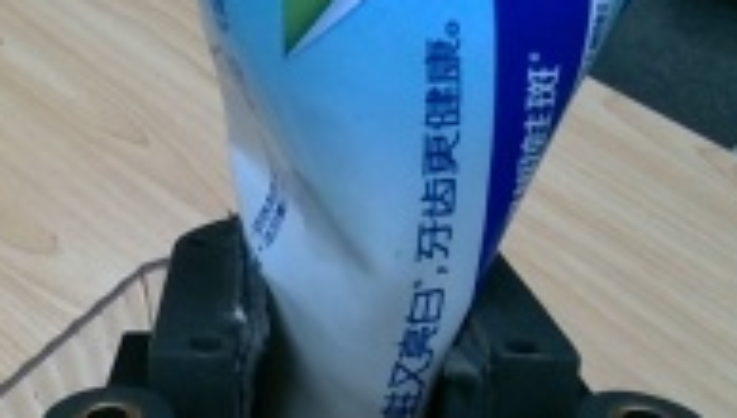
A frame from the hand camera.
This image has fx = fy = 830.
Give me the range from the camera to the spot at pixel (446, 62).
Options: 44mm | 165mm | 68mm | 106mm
68mm
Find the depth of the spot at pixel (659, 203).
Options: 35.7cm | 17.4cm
35.7cm
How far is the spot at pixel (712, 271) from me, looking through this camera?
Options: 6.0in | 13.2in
13.2in
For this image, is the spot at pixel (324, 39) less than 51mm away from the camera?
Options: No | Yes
No
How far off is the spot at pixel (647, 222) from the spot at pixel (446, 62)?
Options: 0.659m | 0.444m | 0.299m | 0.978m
0.299m
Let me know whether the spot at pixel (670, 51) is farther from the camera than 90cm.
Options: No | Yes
Yes
